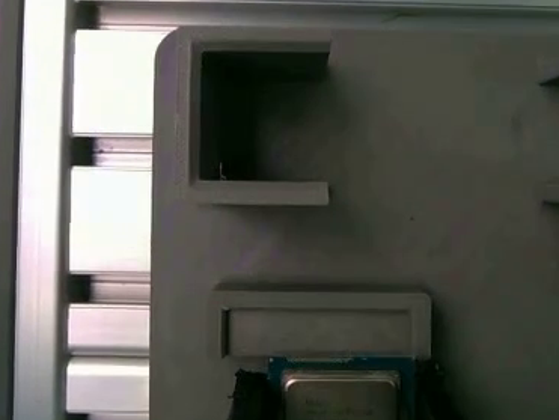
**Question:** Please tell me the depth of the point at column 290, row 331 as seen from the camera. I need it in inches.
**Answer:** The depth is 6.3 inches.

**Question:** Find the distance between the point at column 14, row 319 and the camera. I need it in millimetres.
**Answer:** 181 millimetres or so.

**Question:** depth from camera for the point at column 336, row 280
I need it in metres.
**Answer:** 0.167 metres.

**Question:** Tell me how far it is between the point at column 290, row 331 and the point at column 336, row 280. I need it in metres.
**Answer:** roughly 0.020 metres

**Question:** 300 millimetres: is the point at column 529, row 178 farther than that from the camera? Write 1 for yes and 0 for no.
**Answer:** 0

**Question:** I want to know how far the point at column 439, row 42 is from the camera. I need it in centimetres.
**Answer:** Around 16.2 centimetres.

